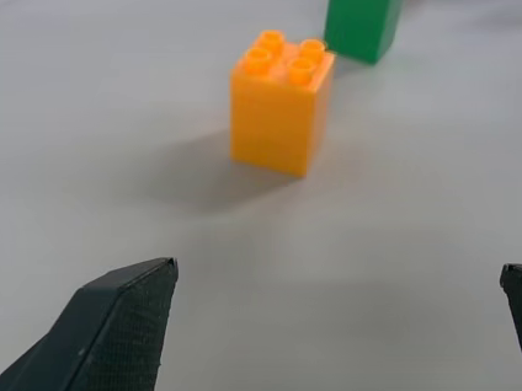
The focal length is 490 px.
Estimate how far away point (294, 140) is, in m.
0.177
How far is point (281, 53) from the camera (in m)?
0.179
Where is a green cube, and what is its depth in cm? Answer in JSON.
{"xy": [365, 0], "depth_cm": 23.4}
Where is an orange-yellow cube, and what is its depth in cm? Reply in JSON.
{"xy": [280, 82], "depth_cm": 16.8}
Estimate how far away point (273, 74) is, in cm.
17.0
